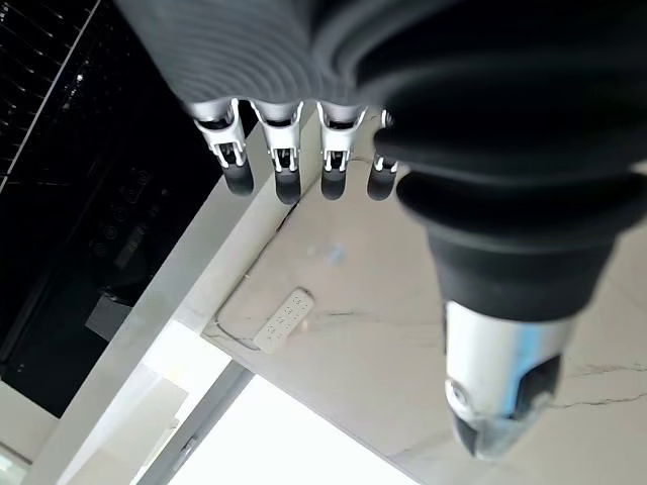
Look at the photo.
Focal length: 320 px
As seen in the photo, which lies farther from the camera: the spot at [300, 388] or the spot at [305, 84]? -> The spot at [300, 388]
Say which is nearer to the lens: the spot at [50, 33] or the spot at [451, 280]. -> The spot at [451, 280]
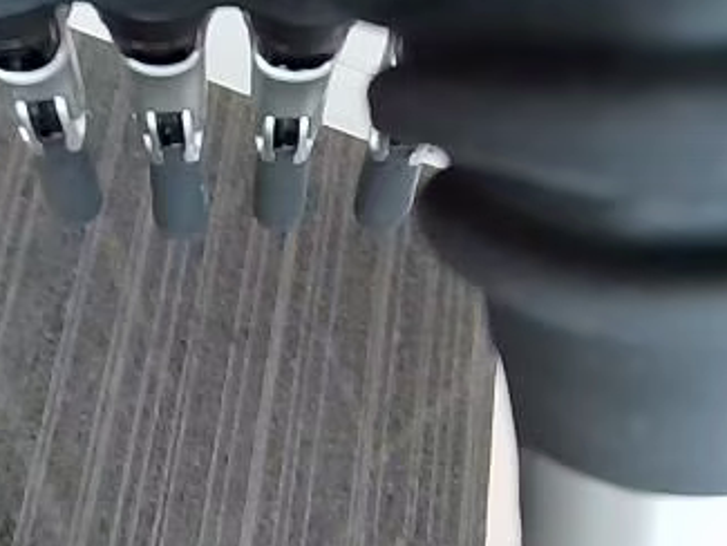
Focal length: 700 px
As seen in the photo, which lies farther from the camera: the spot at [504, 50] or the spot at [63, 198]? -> The spot at [63, 198]
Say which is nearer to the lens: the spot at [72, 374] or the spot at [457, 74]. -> The spot at [457, 74]
